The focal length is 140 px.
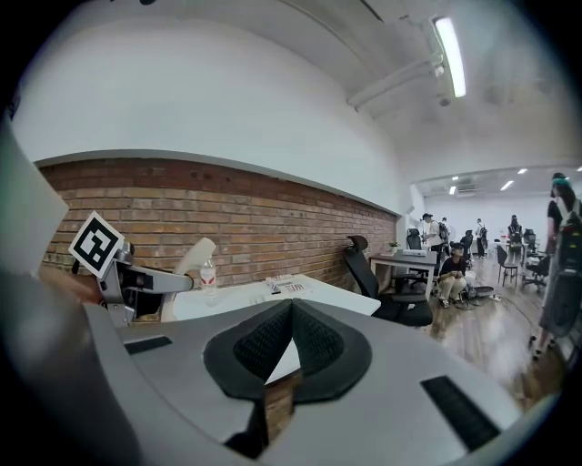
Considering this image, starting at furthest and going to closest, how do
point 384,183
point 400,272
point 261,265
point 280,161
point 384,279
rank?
point 400,272
point 384,279
point 384,183
point 261,265
point 280,161

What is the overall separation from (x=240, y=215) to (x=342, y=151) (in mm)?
1087

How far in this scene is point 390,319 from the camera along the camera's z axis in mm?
782

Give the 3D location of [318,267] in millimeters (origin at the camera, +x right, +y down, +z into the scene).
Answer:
(223, 299, 1132)

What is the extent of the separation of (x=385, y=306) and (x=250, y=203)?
4.415 ft

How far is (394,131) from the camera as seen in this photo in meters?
2.043

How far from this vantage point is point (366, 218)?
1631mm

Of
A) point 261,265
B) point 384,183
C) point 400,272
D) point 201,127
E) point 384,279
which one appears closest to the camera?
point 201,127

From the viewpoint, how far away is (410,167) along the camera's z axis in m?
2.103

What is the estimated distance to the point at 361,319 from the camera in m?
0.071

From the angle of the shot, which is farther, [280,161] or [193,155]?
[280,161]

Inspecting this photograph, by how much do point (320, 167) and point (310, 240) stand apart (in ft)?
1.868

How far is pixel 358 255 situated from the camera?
1.253 metres

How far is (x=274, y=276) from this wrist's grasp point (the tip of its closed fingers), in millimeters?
835

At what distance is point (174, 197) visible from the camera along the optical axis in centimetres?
57.4

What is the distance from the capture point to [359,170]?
1.313 metres

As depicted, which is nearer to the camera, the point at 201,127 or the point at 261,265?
the point at 201,127

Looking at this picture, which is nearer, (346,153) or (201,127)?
(201,127)

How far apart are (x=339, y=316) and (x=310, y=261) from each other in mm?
1026

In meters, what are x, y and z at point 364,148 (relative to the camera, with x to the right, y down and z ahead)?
(0.885, -1.025, 1.430)

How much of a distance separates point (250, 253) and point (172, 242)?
17.29 inches

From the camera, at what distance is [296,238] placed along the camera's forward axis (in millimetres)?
1008

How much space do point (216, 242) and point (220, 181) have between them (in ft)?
1.145

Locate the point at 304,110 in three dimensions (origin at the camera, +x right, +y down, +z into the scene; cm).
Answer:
(9.6, -99.0, 90.3)

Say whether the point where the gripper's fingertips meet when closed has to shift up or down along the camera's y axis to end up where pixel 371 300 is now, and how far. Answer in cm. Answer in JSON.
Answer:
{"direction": "down", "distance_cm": 26.8}

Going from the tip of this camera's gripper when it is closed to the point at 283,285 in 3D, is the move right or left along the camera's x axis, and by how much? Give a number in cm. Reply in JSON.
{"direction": "left", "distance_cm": 4.1}

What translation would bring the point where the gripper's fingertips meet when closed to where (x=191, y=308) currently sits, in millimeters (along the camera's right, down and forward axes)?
(-420, 270, 354)
